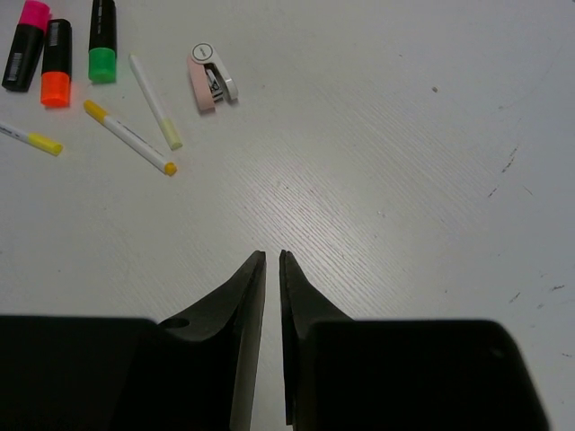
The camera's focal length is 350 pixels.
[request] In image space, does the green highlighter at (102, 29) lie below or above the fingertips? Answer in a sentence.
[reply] The green highlighter at (102, 29) appears above the fingertips in the photo.
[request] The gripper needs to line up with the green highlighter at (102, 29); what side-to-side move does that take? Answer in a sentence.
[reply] My estimate is 0.197 m left.
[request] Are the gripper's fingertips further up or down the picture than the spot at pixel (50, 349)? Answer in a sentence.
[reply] The gripper's fingertips are further up in the picture.
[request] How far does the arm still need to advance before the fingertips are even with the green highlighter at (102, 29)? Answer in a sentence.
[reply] The green highlighter at (102, 29) is 0.318 m ahead.
